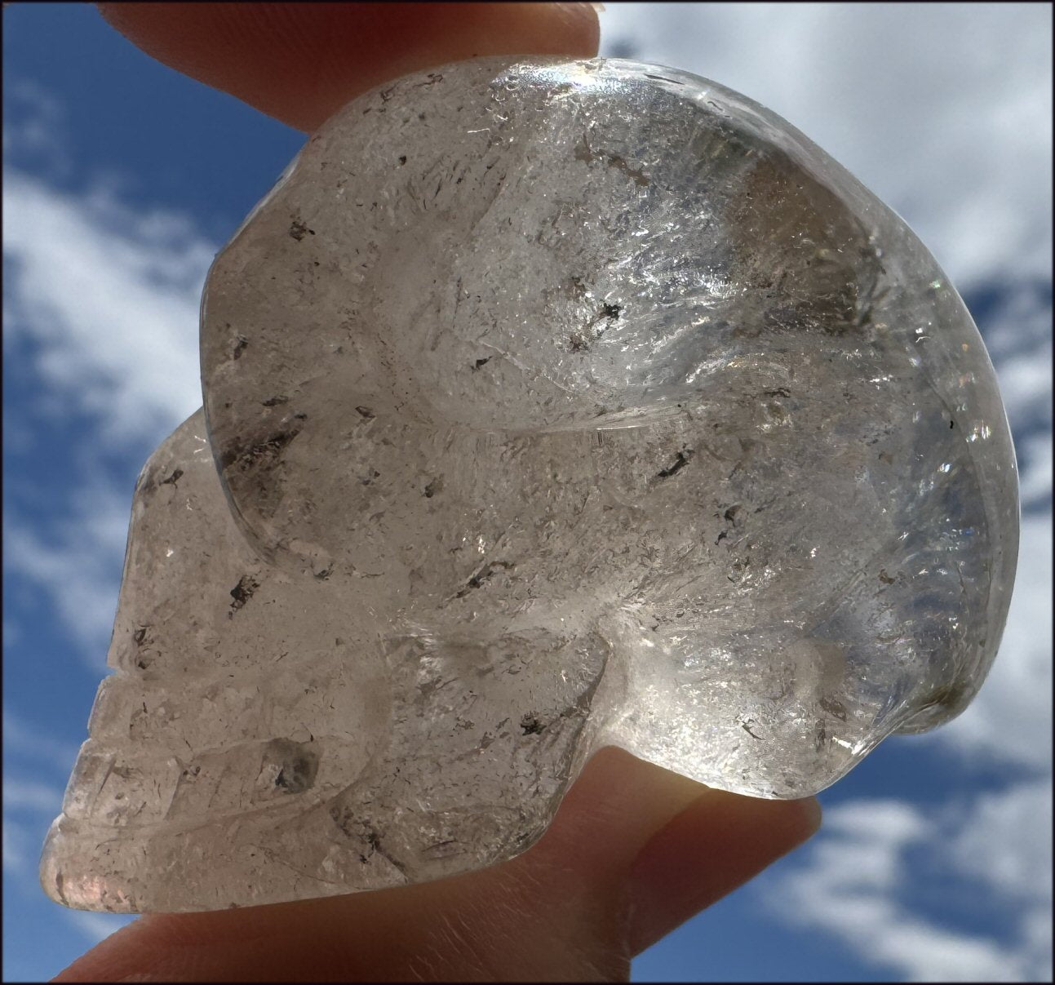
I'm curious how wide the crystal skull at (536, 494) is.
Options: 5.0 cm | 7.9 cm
5.0 cm
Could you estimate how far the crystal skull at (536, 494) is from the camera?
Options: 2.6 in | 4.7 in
2.6 in
